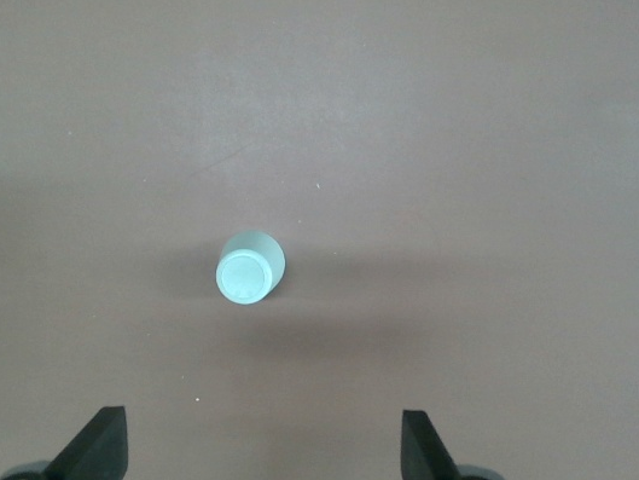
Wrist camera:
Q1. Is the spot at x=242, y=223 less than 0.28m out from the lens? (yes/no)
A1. no

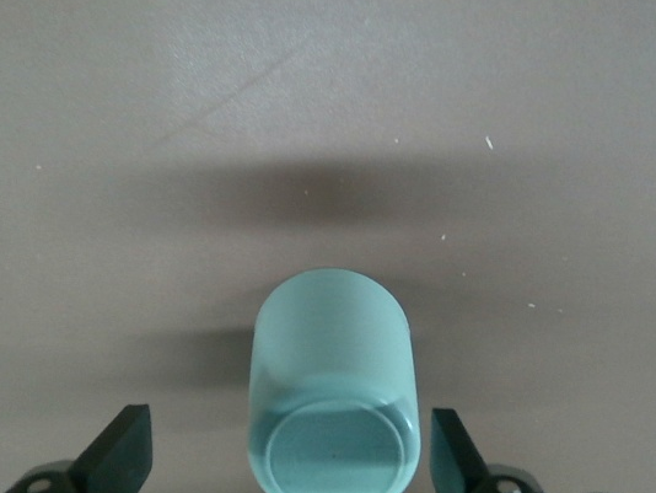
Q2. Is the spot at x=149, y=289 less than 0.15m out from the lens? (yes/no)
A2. no

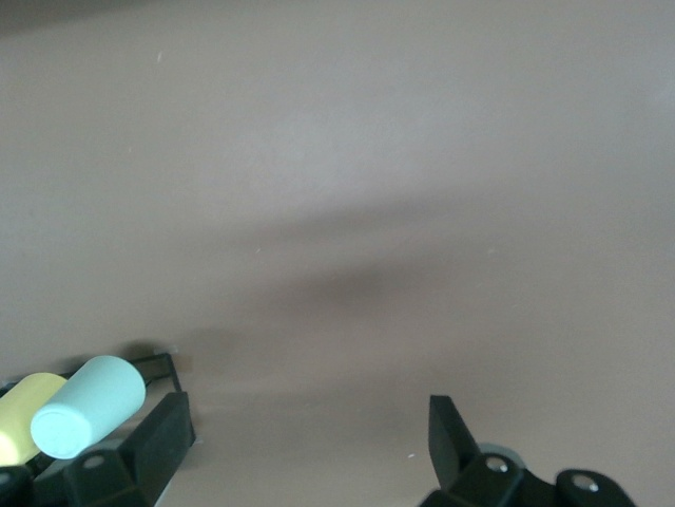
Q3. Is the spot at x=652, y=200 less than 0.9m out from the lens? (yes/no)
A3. yes

